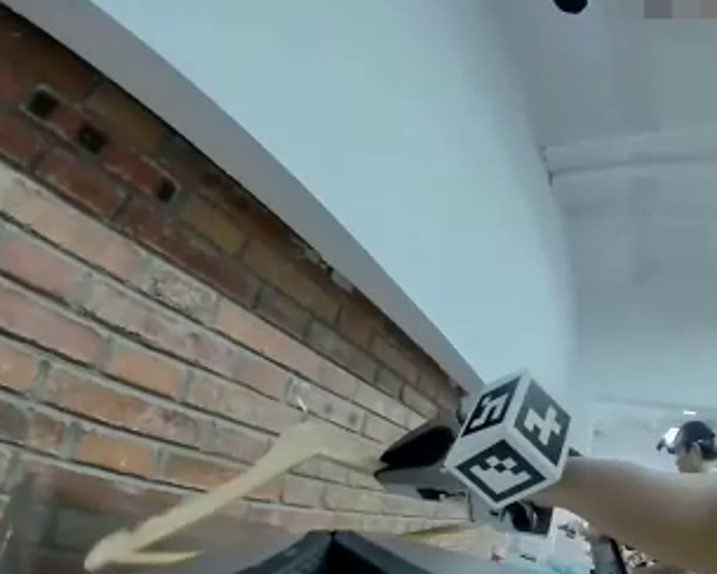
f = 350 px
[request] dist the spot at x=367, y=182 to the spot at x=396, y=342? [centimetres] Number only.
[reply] 42.1
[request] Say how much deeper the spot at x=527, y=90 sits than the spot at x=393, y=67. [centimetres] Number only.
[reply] 101.8
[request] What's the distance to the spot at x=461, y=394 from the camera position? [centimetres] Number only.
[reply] 117.4
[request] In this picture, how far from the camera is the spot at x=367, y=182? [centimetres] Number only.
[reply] 57.4
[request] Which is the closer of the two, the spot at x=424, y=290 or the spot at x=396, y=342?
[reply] spot at x=424, y=290
